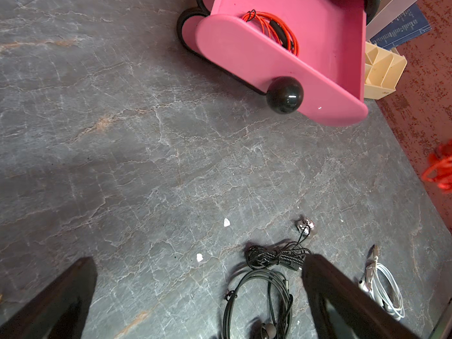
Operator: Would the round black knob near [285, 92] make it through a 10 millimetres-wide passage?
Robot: No
